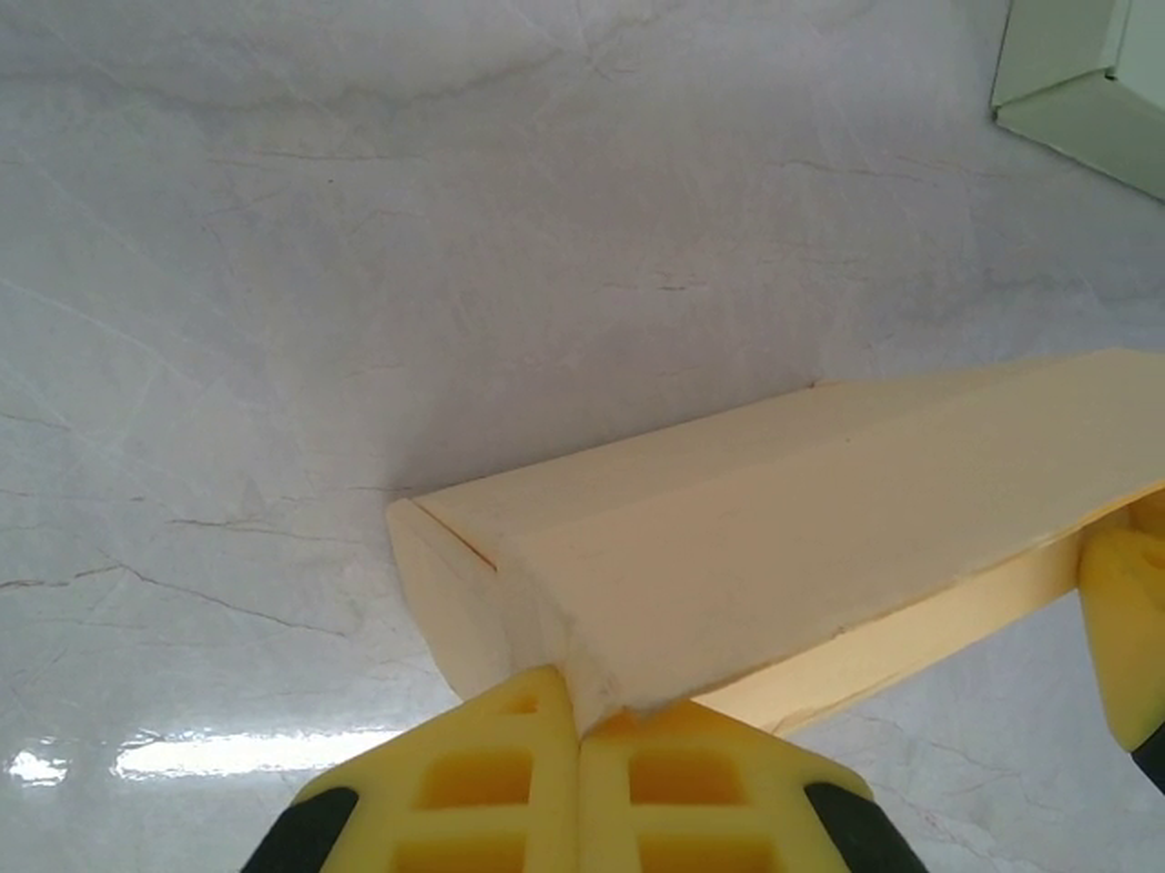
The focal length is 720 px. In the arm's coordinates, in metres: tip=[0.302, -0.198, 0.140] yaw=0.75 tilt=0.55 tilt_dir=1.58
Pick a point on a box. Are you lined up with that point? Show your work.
Box: pixel (763, 546)
Where the gripper would land: (450, 580)
Error right in the picture ≈ 0.026 m
Error up in the picture ≈ 0.019 m
Picture right, in the arm's axes = (cos(yaw), sin(yaw)) = (cos(0.75), sin(0.75)) = (0.732, 0.682)
Picture up, in the arm's axes = (-sin(yaw), cos(yaw)) = (-0.682, 0.732)
Move = error right * picture right + error up * picture up = 0.026 * (0.732, 0.682) + 0.019 * (-0.682, 0.732) = (0.006, 0.032) m
Target = tip + move = (0.302, -0.198) + (0.006, 0.032) = (0.308, -0.166) m
Length of the move = sqrt(0.006^2 + 0.032^2) = 0.033 m
Lined up (within 0.02 m)? 0.033 >= 0.02, so no
